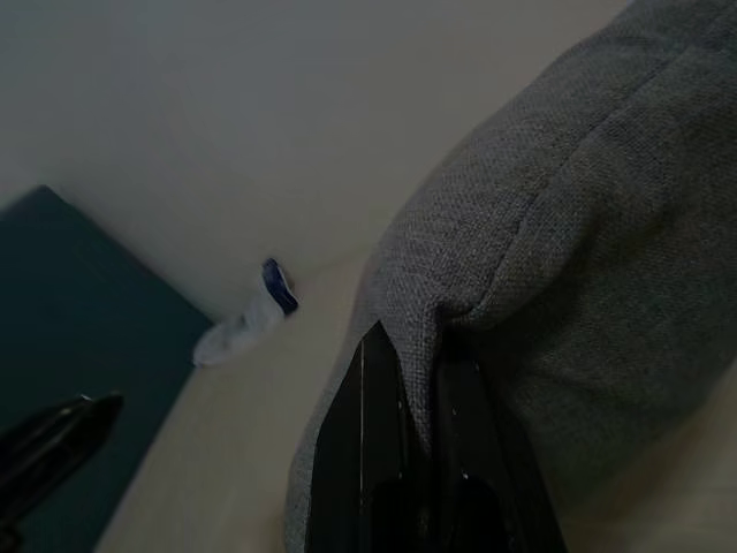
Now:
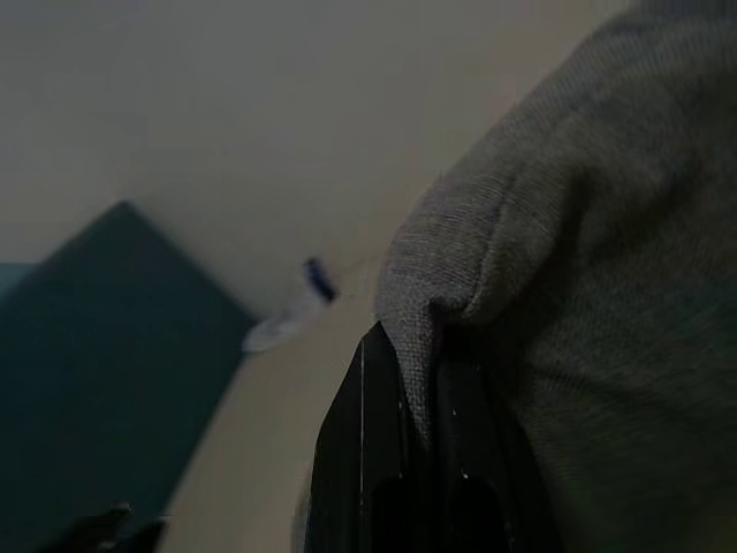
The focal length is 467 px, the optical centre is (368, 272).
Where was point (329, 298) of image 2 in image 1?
[287, 310]
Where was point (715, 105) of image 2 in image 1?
moved
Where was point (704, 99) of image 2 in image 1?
moved
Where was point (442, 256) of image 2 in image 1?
moved
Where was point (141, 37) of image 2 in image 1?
out of view
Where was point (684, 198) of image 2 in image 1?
moved
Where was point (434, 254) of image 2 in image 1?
moved
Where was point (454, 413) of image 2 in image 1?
on the gripper
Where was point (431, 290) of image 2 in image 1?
moved
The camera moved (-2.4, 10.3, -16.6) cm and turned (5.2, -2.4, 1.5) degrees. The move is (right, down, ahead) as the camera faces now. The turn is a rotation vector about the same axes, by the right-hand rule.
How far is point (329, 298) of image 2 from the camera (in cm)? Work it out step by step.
Same point in image 1: (287, 310)
Lens distortion: small
Without the rotation = (287, 310) rotated by (-5.2, 2.4, -1.5) degrees = (308, 355)
Parallax in y = 355 - 298 = 57 px
Pixels from centre = 355 - 272 = 83 px
Depth = (focal length * move down - pixels from centre * move ahead) / parallax = (467 * 10.3 - 83 * (-16.6)) / 57 = (4810.1 - (-1377.8)) / 57 = 6187.9 / 57 = 108.6 cm
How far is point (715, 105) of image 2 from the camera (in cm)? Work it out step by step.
Same point in image 1: it moved, so can't triangulate
Depth ~ 9.7 cm
